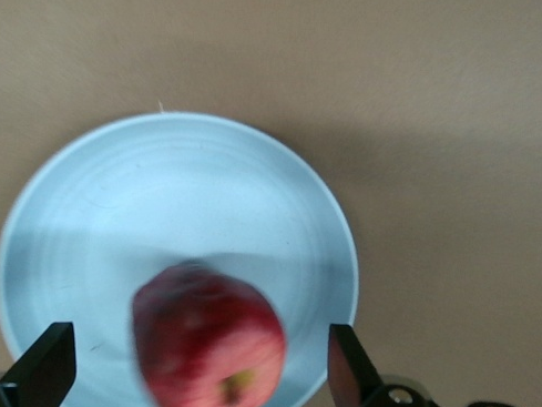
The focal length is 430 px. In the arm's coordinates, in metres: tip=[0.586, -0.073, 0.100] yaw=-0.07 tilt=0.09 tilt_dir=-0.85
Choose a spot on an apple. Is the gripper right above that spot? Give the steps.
Apple: at (208, 332)
Going straight down, the gripper lands at: (201, 307)
Offset right in the image ≈ 0.003 m
Offset up in the image ≈ -0.008 m
Image right, in the arm's axes = (cos(yaw), sin(yaw)) = (cos(-0.07), sin(-0.07)) = (0.998, -0.070)
Image up, in the arm's axes = (-sin(yaw), cos(yaw)) = (0.070, 0.998)
Move = offset right × image right + offset up × image up = 0.003 × (0.998, -0.070) + (-0.008) × (0.070, 0.998) = (0.002, -0.008) m
New position = tip + move = (0.586, -0.073) + (0.002, -0.008) = (0.588, -0.081) m
Length of the move = √(0.002² + (-0.008)²) = 0.008 m
Lined up (within 0.02 m)? 0.008 < 0.02, so yes
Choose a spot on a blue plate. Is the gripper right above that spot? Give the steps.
Blue plate: at (152, 192)
Going straight down, the gripper lands at: (201, 307)
Offset right in the image ≈ -0.027 m
Offset up in the image ≈ 0.046 m
Image right, in the arm's axes = (cos(yaw), sin(yaw)) = (cos(-0.07), sin(-0.07)) = (0.998, -0.070)
Image up, in the arm's axes = (-sin(yaw), cos(yaw)) = (0.070, 0.998)
Move = offset right × image right + offset up × image up = -0.027 × (0.998, -0.070) + 0.046 × (0.070, 0.998) = (-0.024, 0.048) m
New position = tip + move = (0.586, -0.073) + (-0.024, 0.048) = (0.562, -0.025) m
Length of the move = √((-0.024)² + 0.048²) = 0.054 m
Lined up (within 0.02 m)? 0.054 ≥ 0.02, so no
